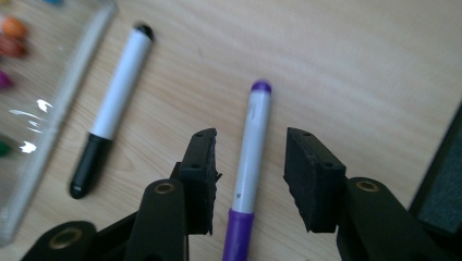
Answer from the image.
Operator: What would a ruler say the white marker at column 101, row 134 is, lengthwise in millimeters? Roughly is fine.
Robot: About 135 millimetres
